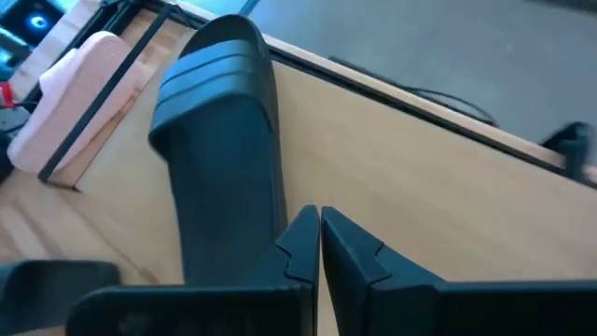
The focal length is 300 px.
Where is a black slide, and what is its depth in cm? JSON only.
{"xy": [215, 138], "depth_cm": 20.9}
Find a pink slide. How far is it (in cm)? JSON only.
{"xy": [73, 80], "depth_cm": 42.6}
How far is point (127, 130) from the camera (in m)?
0.294
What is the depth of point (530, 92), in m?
1.153
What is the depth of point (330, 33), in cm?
147.8
